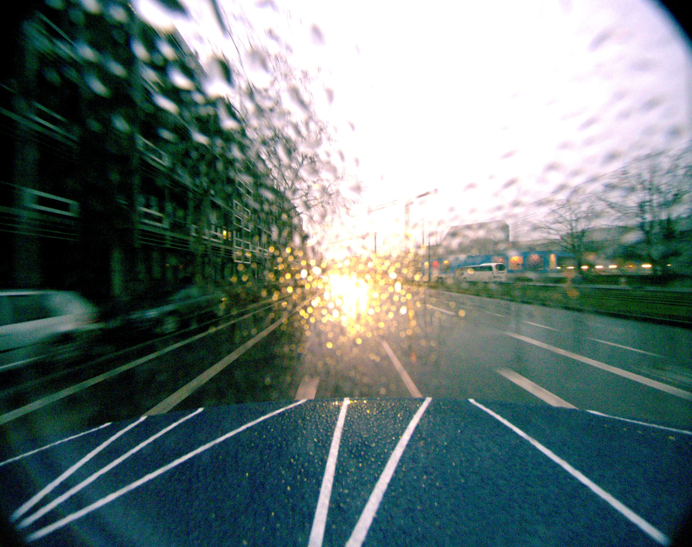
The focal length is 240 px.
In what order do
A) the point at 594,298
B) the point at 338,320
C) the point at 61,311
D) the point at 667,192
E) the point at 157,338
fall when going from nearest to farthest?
the point at 61,311, the point at 157,338, the point at 338,320, the point at 594,298, the point at 667,192

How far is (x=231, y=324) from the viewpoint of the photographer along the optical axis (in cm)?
887

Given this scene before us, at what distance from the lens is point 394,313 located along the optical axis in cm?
1026

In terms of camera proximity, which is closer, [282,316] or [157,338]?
[157,338]

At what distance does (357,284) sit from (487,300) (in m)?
24.6

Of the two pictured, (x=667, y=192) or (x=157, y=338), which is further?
(x=667, y=192)

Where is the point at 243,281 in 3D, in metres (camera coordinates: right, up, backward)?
(-13.06, -0.73, -30.57)

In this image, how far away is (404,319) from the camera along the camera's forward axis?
28.9ft

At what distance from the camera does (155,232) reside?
14772 mm

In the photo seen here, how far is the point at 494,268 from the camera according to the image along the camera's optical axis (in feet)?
142

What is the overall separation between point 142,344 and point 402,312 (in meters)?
8.61

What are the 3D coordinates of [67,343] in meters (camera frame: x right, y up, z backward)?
(-5.23, -1.26, -4.55)

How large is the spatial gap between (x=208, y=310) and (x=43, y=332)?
4658 millimetres

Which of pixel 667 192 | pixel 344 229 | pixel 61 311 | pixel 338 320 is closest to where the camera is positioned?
pixel 61 311

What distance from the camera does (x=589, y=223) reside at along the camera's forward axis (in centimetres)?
3158

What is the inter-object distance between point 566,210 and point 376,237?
1203 inches

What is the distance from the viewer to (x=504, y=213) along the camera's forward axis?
1402 centimetres

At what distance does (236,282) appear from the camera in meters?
28.5

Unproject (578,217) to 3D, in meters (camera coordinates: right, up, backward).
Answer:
(32.71, 8.27, -34.43)

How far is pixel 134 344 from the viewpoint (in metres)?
6.34

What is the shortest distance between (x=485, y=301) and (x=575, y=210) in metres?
36.9

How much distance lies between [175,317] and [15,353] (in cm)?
345

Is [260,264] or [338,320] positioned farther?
[260,264]
